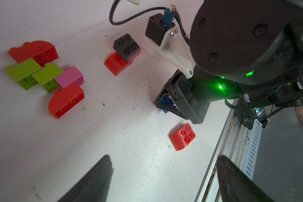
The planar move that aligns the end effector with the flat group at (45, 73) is 6.4 in left and 1.0 in up.
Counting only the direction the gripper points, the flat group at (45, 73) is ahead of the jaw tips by 4.3 in.
